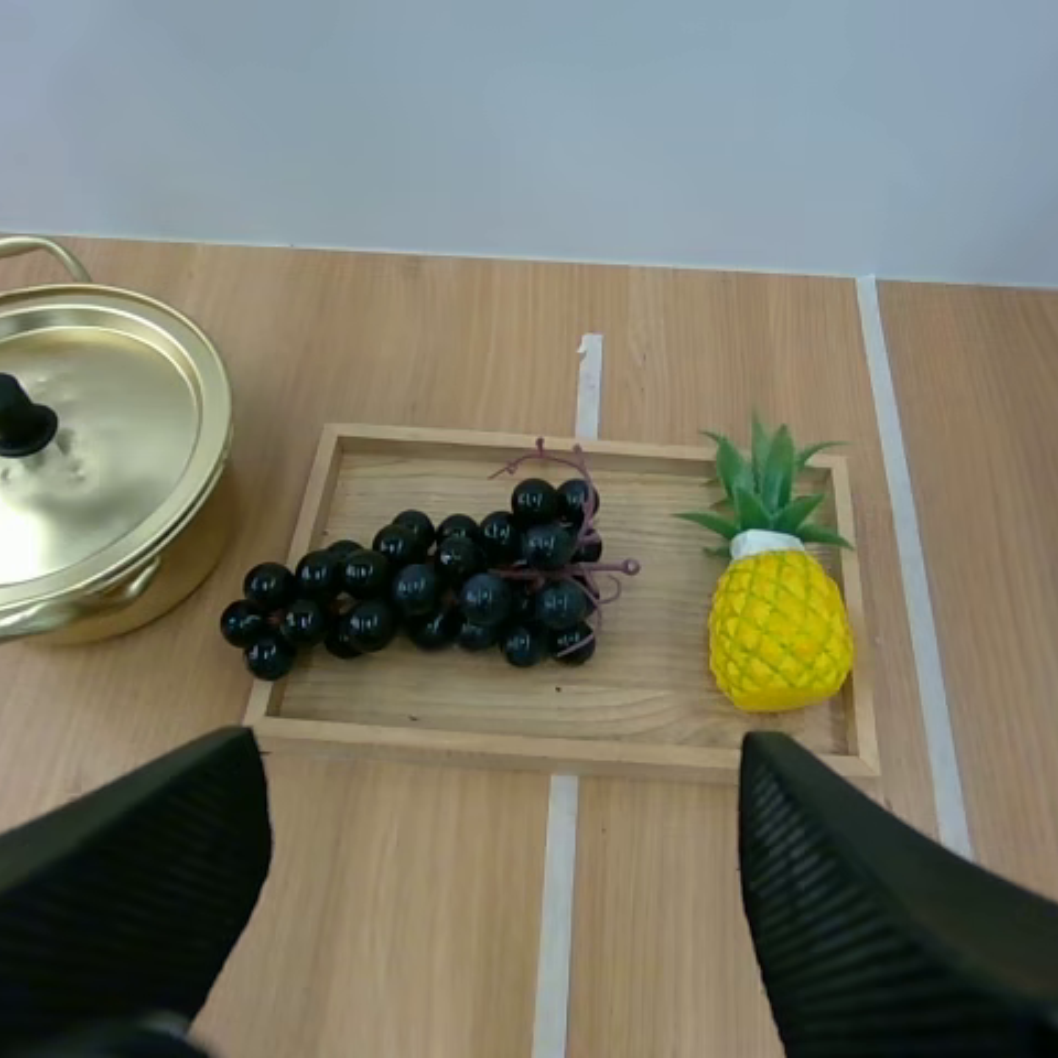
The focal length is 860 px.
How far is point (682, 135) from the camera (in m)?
0.444
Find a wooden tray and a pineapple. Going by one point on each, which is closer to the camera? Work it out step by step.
Wooden tray: pixel (644, 710), depth ≈ 37.4 cm
Pineapple: pixel (781, 638), depth ≈ 33.1 cm
Comparison: 33.1 < 37.4
Closer to the camera: pineapple
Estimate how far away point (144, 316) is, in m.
0.392
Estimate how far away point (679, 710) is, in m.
0.374
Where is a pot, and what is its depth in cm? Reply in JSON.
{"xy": [60, 505], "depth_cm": 34.2}
